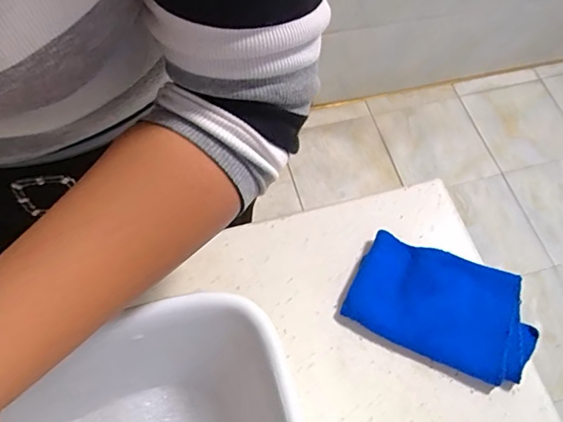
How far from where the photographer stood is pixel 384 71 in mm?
1396

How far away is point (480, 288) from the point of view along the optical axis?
400 mm

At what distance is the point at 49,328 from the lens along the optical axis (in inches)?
8.38

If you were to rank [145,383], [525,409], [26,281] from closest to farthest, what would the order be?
[26,281] < [145,383] < [525,409]

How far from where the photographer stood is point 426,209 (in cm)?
44.8

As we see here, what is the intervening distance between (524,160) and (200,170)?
147.4 cm

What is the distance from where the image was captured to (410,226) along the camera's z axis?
1.451 ft

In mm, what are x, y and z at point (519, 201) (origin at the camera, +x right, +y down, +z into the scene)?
(643, -25, 1261)

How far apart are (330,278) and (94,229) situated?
240 mm

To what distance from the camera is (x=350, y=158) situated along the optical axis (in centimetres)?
136.2

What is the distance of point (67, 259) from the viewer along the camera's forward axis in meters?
0.22

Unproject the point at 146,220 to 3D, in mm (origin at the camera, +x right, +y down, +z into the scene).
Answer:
(-63, 4, 224)

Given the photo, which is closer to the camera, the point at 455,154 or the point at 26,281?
the point at 26,281

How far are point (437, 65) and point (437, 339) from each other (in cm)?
120.2

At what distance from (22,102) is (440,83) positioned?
1.42 metres

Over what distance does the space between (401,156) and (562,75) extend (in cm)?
64.2

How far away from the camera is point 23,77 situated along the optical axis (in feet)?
0.66

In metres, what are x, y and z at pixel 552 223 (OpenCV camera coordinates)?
(0.709, 0.034, 1.218)

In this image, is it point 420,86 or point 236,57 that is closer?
point 236,57

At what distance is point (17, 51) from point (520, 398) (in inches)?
16.04

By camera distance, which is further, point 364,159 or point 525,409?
point 364,159

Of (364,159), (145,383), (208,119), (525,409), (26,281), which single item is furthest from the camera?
(364,159)

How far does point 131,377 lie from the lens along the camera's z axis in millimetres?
308
